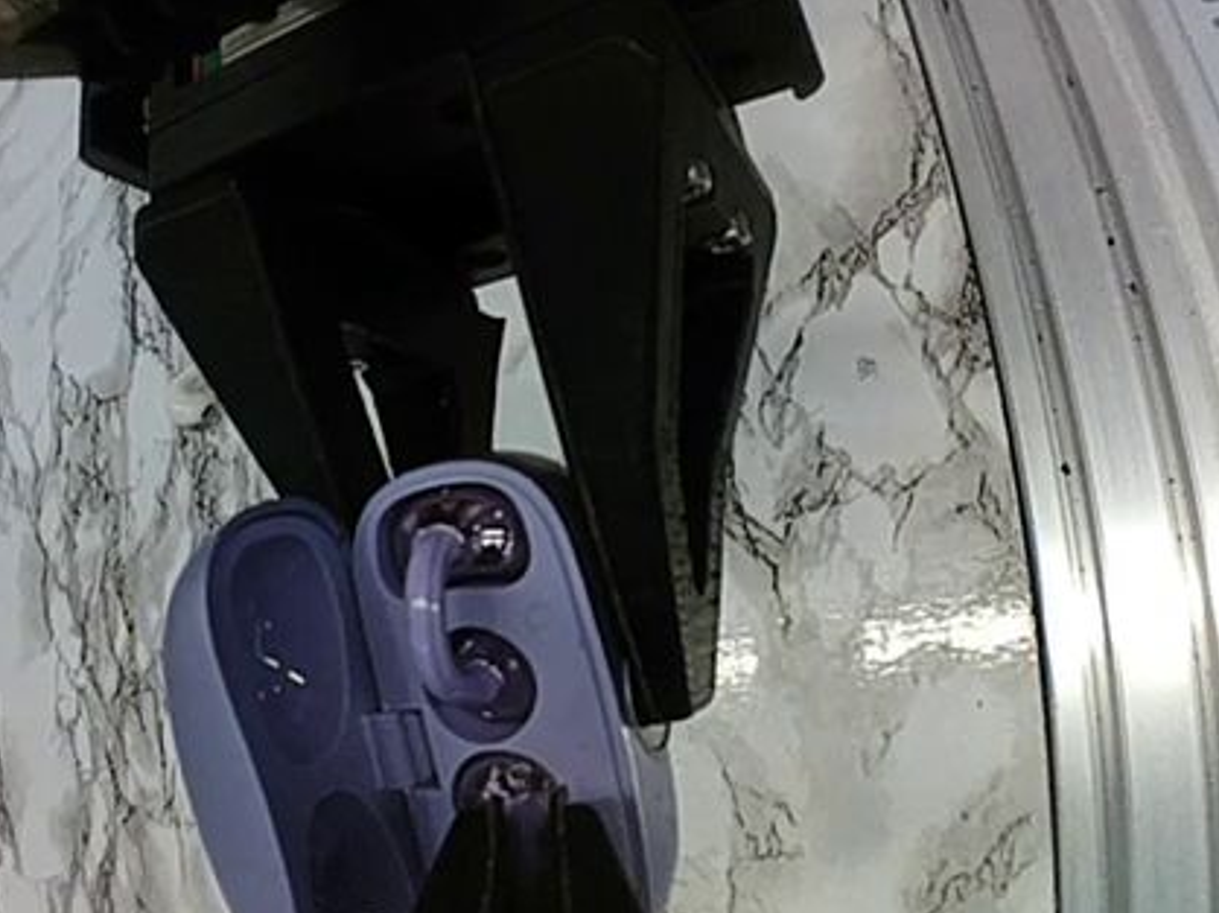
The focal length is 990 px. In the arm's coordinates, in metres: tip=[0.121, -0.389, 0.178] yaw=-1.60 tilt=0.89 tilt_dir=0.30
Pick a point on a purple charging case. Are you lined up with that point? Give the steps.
Purple charging case: at (255, 666)
Spot straight below the gripper: (773, 765)
Gap right in the picture ≈ -0.025 m
Gap up in the picture ≈ 0.019 m
Picture right, in the arm's axes = (cos(yaw), sin(yaw)) = (cos(-1.60), sin(-1.60)) = (-0.029, -1.000)
Picture up, in the arm's axes = (-sin(yaw), cos(yaw)) = (1.000, -0.029)
Move = gap right × picture right + gap up × picture up = -0.025 × (-0.029, -1.000) + 0.019 × (1.000, -0.029) = (0.020, 0.024) m
Goal = tip + move = (0.121, -0.389) + (0.020, 0.024) = (0.141, -0.365) m
Length of the move = √(0.020² + 0.024²) = 0.031 m
Lined up (within 0.02 m)? 0.031 ≥ 0.02, so no
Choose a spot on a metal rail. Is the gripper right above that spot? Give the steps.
Metal rail: at (1144, 491)
Spot straight below the gripper: (773, 765)
Gap right in the picture ≈ 0.106 m
Gap up in the picture ≈ 0.058 m
Picture right, in the arm's axes = (cos(yaw), sin(yaw)) = (cos(-1.60), sin(-1.60)) = (-0.029, -1.000)
Picture up, in the arm's axes = (-sin(yaw), cos(yaw)) = (1.000, -0.029)
Move = gap right × picture right + gap up × picture up = 0.106 × (-0.029, -1.000) + 0.058 × (1.000, -0.029) = (0.055, -0.108) m
Goal = tip + move = (0.121, -0.389) + (0.055, -0.108) = (0.176, -0.497) m
Length of the move = √(0.055² + (-0.108)²) = 0.121 m
Lined up (within 0.02 m)? 0.121 ≥ 0.02, so no
